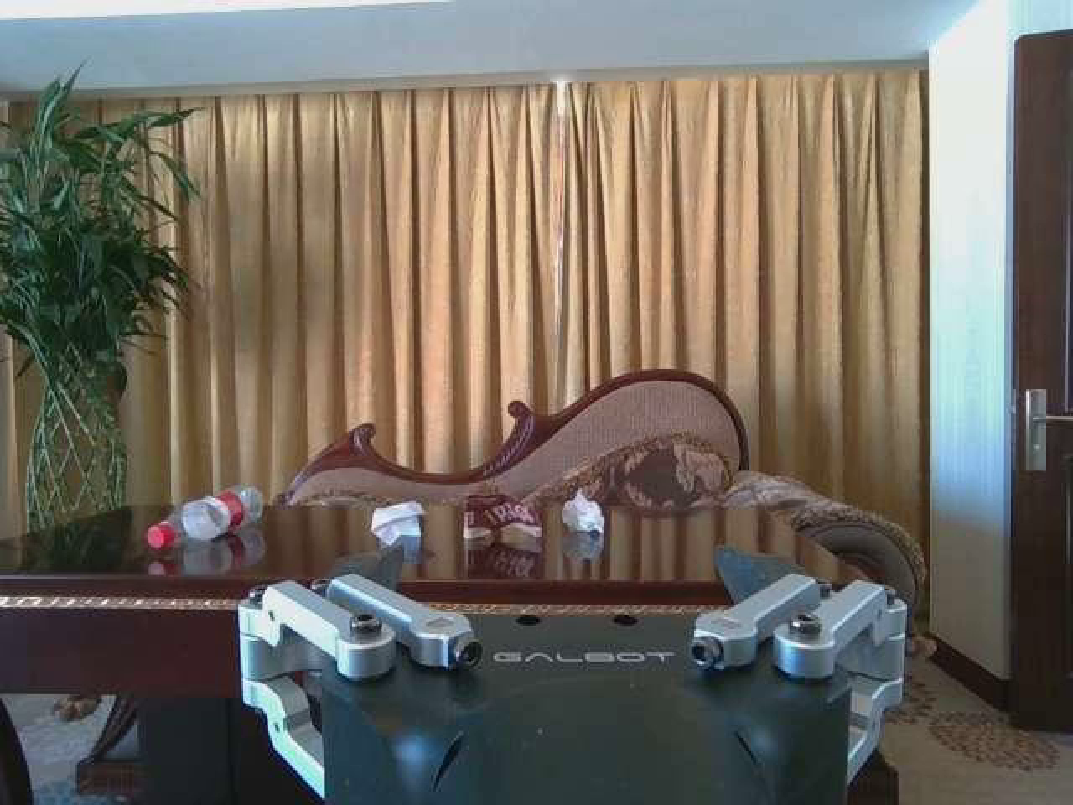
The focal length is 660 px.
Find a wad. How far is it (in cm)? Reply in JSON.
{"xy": [398, 522], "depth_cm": 93.6}
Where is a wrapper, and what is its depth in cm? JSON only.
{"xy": [498, 515], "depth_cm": 95.3}
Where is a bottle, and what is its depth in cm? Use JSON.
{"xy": [203, 519], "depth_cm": 93.7}
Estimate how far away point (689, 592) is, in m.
0.743
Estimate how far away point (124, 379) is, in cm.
253.0
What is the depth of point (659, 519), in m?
1.059
